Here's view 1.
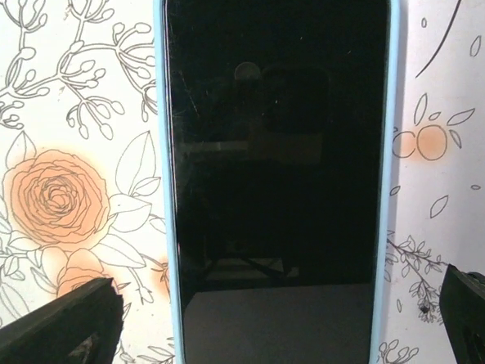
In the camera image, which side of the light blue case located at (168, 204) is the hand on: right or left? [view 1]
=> right
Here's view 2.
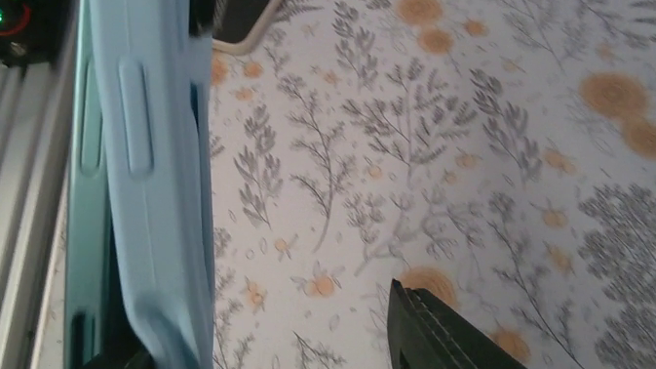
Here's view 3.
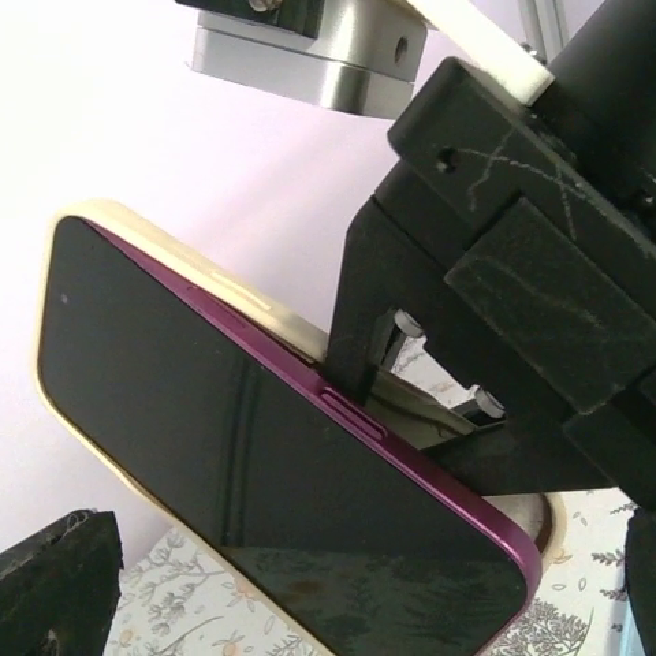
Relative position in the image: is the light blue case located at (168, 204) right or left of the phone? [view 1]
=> left
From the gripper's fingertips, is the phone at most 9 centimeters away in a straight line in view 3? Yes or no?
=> Yes
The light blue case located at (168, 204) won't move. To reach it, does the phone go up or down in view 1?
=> down
